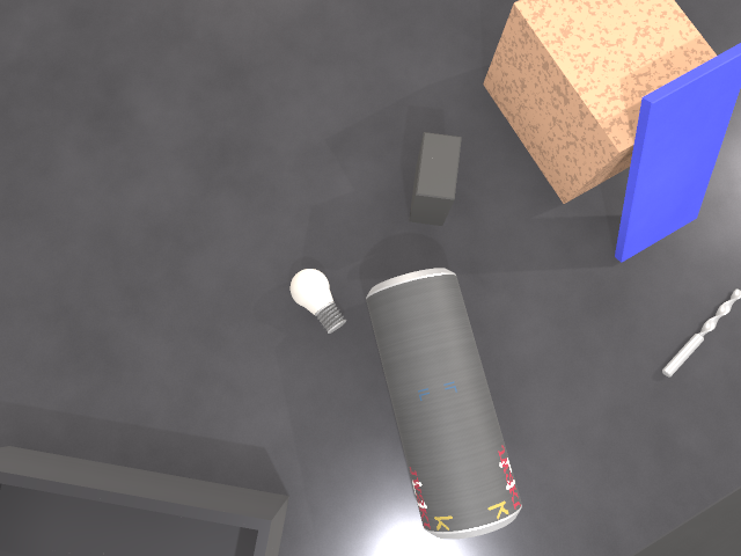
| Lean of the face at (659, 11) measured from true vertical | 90 degrees |
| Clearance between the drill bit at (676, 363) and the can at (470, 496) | 11.2 cm |
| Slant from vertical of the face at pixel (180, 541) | 90 degrees |
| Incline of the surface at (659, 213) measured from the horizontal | 60 degrees |
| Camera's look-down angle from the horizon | 79 degrees |
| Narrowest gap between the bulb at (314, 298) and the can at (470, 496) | 1.6 cm |
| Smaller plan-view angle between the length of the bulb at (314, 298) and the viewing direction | 37 degrees |
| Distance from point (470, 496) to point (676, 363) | 15.7 cm |
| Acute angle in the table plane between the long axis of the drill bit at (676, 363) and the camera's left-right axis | 44 degrees |
